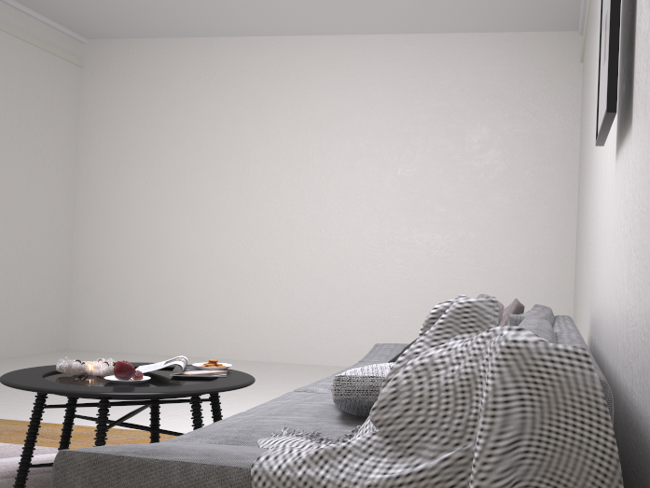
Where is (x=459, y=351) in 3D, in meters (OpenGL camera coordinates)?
(0.26, -0.21, -1.60)

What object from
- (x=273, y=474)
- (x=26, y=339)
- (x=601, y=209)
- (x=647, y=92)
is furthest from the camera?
(x=26, y=339)

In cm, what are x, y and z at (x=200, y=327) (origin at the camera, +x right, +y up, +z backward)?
(-123, -84, -836)

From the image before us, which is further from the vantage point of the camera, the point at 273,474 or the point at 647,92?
the point at 647,92

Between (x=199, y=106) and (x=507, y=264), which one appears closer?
(x=507, y=264)

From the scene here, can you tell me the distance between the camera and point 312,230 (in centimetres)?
809

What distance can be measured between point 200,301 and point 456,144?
298 centimetres

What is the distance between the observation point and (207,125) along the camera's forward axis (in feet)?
27.7

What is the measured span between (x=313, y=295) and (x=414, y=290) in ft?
3.26

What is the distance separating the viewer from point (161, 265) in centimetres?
850

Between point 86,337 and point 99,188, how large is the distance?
5.03 ft

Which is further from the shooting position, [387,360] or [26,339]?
[26,339]

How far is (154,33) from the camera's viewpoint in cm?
846

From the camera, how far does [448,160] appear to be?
7769 mm

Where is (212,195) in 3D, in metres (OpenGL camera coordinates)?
(-1.12, 0.48, -8.40)

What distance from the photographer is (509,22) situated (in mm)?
7397

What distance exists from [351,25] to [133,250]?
314 cm

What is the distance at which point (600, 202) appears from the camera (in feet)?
11.9

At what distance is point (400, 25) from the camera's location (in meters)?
7.69

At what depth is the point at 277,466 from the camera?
61.7 inches

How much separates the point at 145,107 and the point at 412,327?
3.53m

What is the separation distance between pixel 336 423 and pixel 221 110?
6490 mm

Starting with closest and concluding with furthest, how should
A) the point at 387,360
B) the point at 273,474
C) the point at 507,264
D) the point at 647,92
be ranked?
the point at 273,474, the point at 647,92, the point at 387,360, the point at 507,264
